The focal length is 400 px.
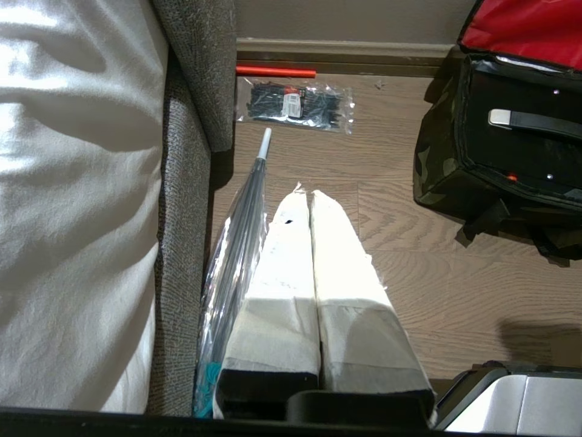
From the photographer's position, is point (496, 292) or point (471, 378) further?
point (496, 292)

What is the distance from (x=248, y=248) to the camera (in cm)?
68.2

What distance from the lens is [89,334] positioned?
9.26 inches

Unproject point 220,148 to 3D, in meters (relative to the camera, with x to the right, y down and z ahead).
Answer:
(-0.114, -0.112, 0.626)

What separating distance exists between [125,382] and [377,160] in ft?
2.010

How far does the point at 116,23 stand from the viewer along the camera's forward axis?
271 mm

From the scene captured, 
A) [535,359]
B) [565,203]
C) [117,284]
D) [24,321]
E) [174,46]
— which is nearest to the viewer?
[24,321]

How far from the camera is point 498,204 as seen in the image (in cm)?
63.1

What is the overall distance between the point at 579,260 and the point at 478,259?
0.181 meters

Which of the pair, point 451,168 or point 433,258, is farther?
point 433,258

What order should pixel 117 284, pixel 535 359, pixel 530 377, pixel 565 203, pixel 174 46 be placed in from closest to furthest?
pixel 117 284
pixel 174 46
pixel 530 377
pixel 565 203
pixel 535 359

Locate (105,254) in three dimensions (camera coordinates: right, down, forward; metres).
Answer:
(-0.128, 0.025, 0.261)

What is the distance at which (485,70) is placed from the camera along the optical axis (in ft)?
2.179

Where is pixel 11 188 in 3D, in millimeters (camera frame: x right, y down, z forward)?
(-128, -14, 172)

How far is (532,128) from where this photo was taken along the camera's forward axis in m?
0.624

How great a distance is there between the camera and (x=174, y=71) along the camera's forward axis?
16.78 inches

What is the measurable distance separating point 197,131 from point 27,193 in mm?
345

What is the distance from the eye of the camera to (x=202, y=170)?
1.838 ft

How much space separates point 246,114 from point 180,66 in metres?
0.372

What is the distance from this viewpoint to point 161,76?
1.229 ft

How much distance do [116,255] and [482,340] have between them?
634 millimetres

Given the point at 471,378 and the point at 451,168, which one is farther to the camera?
the point at 451,168

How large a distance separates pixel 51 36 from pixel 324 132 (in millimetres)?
621
